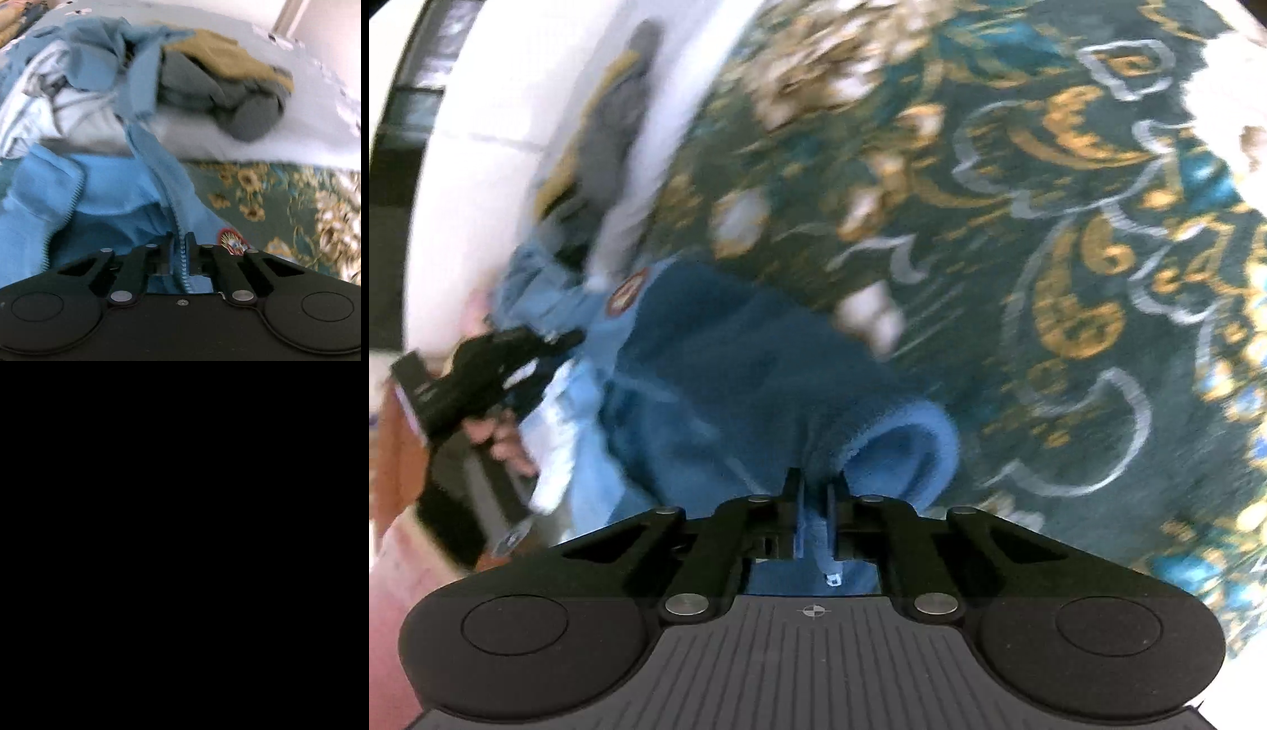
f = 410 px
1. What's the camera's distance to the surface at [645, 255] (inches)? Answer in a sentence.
The picture puts the surface at [645, 255] at a depth of 19.2 inches.
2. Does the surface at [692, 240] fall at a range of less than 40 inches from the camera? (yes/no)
yes
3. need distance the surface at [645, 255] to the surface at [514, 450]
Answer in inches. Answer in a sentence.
Measured in 3D, the distance from the surface at [645, 255] to the surface at [514, 450] is 12.1 inches.
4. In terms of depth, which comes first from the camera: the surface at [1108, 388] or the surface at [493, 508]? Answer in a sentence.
Between the surface at [493, 508] and the surface at [1108, 388], the nearer to the camera turns out to be the surface at [1108, 388].
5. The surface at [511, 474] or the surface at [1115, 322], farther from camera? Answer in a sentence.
From the camera's viewpoint, the farther of the surface at [511, 474] and the surface at [1115, 322] is the surface at [511, 474].
